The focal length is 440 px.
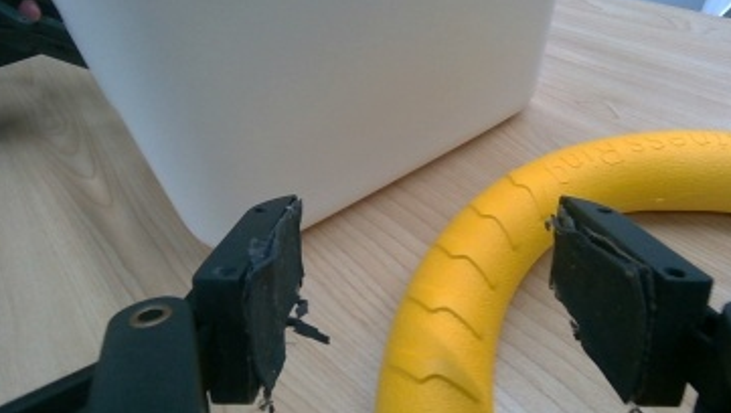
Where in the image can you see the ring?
[489, 264]

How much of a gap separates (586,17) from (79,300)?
0.461 meters

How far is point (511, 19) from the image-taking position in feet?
0.775

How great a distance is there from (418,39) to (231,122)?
9.5cm

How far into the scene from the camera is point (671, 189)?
209 millimetres

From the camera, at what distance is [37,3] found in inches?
12.48

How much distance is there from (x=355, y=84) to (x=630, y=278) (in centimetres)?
15.5

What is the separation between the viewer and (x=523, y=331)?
18.9cm

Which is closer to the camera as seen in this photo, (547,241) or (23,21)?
(547,241)

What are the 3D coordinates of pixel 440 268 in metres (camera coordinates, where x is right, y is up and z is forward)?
(0.030, -0.025, 0.175)

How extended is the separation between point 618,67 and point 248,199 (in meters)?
0.308

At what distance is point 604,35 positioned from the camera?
1.242 feet

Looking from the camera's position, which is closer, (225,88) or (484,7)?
(225,88)

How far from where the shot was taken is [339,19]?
0.584 ft

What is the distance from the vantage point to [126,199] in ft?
0.943

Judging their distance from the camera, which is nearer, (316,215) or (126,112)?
(126,112)

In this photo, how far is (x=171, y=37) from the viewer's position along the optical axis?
5.89 inches

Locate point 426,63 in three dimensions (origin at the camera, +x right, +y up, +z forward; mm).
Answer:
(31, 72, 219)
